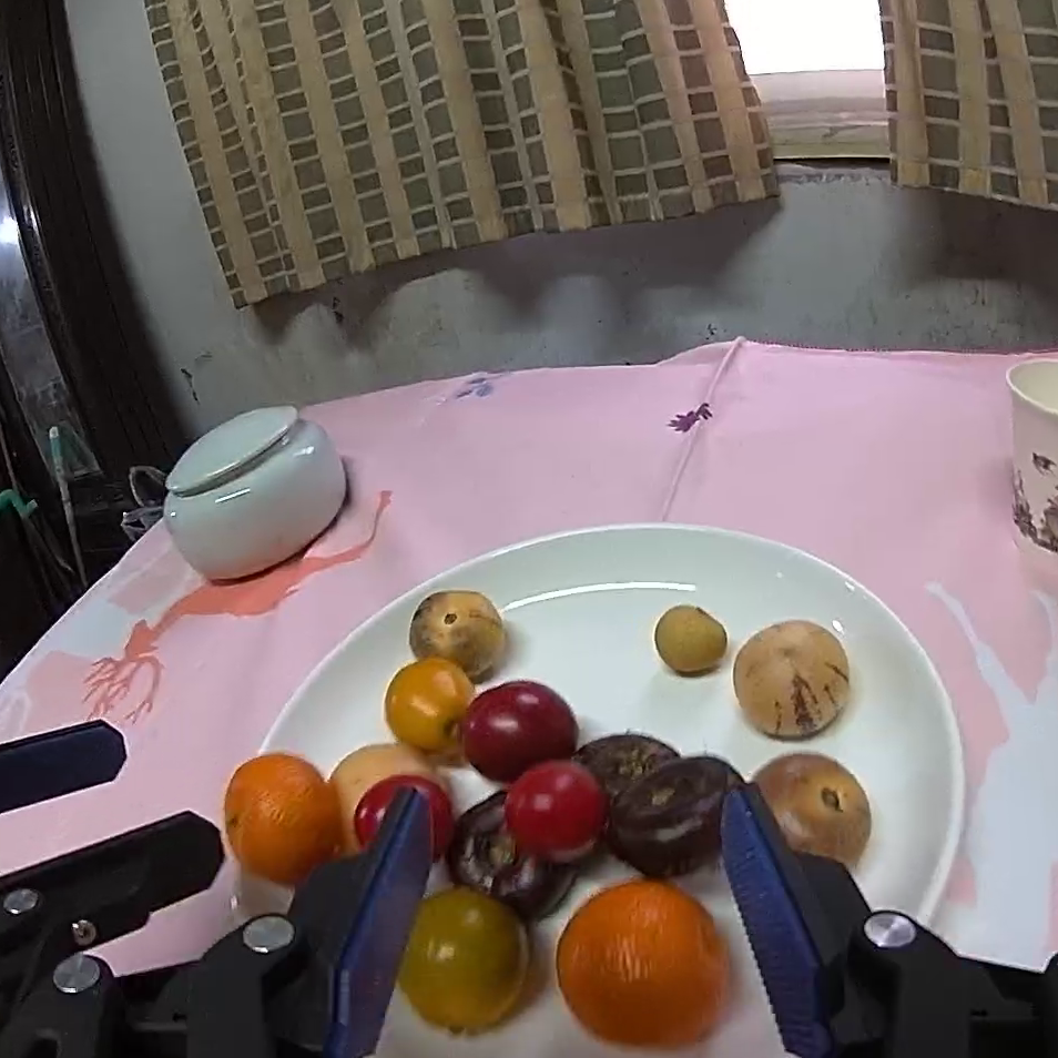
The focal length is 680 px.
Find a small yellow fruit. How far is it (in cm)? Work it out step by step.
Pixel: (690, 642)
Edges: (663, 614), (714, 666)
Apparent size = sqrt((714 - 663)^2 + (666 - 614)^2) = 73 px
Physical size ≈ 2.9 cm
Distance = focal length * physical size / apparent size = 680 * 2.9 / 73 = 27.0 cm
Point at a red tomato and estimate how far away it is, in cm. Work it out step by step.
Pixel: (555, 813)
Edges: (505, 810), (606, 810)
Apparent size = 606 - 505 = 101 px
Physical size ≈ 2.9 cm
Distance = focal length * physical size / apparent size = 680 * 2.9 / 101 = 19.5 cm
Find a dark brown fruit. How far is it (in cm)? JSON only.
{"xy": [617, 763], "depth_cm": 21.9}
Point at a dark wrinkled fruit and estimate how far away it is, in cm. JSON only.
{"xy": [487, 857], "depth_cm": 20.0}
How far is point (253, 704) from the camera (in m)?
0.32
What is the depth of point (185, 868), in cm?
11.9
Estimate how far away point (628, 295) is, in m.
0.92
